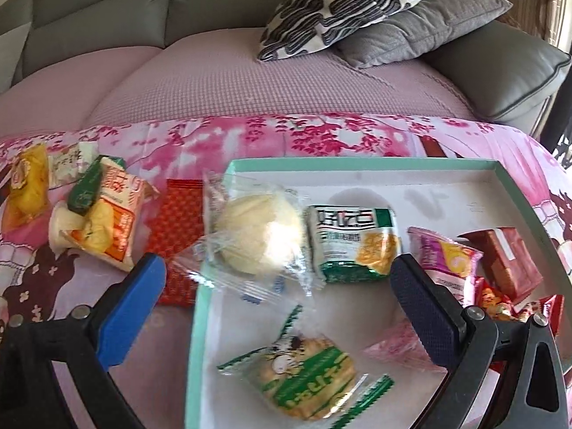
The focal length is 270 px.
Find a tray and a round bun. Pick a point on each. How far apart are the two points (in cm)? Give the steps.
Tray: pixel (452, 197), depth ≈ 22.7 cm
Round bun: pixel (264, 227), depth ≈ 15.9 cm
Offset in the image plane ≈ 18.2 cm
Depth offset = 22.7 - 15.9 = 6.8 cm
Total distance = √(offset in the image plane² + depth offset²) = √(18.2² + 6.8²) = 19.4 cm
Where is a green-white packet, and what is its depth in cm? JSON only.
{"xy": [310, 382], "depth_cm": 10.7}
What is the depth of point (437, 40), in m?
0.409
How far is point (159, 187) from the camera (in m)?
0.245
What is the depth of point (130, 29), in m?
0.745
